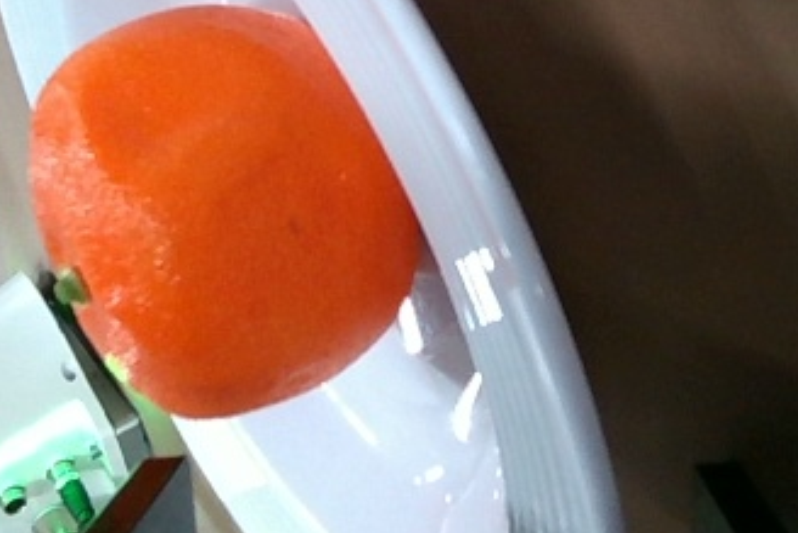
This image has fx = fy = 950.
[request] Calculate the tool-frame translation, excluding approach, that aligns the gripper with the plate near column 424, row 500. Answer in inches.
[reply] Left 0.3 inches / down 0.9 inches
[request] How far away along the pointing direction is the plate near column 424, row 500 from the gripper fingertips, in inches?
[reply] Roughly 1.4 inches
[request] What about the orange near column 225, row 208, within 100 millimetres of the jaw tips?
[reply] Yes
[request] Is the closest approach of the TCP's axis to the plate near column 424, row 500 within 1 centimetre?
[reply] No
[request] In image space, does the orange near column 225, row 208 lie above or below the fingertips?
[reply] Above
